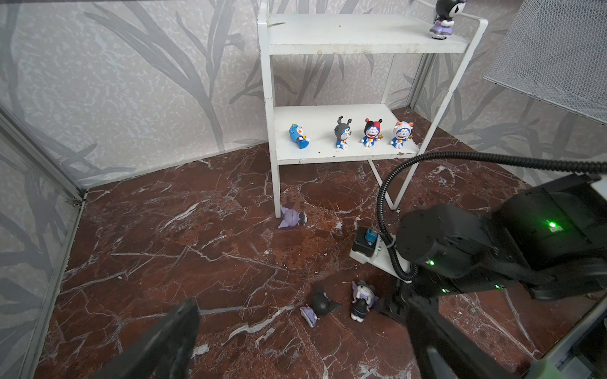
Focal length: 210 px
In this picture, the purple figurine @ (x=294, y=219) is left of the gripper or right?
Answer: Left.
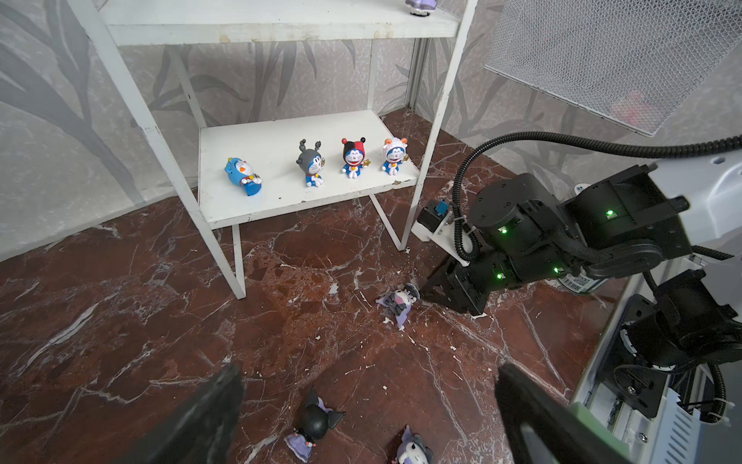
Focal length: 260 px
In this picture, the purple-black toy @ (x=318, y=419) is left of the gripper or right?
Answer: Left.
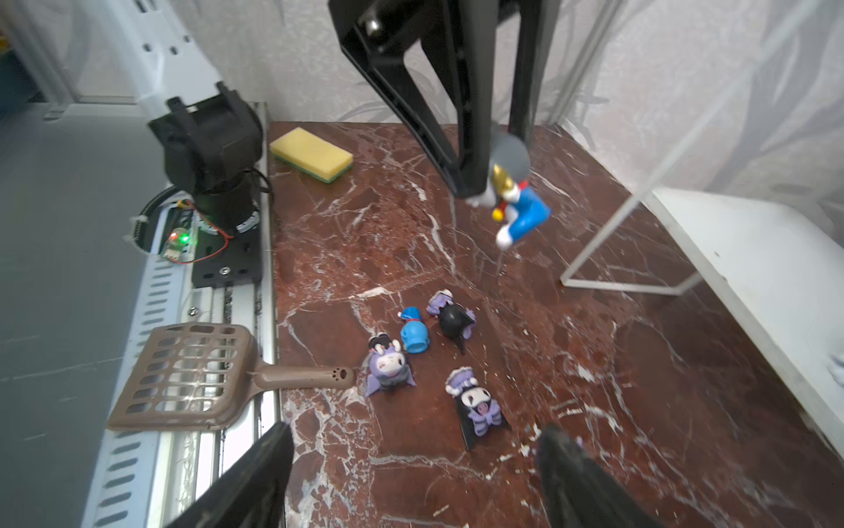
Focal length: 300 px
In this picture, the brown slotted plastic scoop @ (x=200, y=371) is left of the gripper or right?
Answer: Left.
